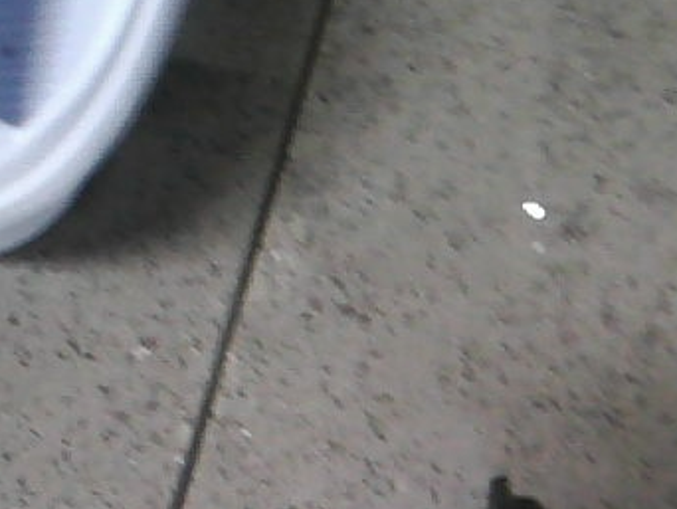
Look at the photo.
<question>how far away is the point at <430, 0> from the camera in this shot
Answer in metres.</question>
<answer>The camera is 0.29 metres from the point at <430, 0>.</answer>
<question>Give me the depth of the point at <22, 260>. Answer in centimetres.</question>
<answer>About 28 centimetres from the camera.</answer>
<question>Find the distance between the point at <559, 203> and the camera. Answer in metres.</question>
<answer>I'd say 0.26 metres.</answer>
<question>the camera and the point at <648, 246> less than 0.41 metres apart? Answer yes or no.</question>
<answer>yes</answer>
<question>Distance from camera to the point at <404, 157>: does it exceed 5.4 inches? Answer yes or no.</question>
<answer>yes</answer>
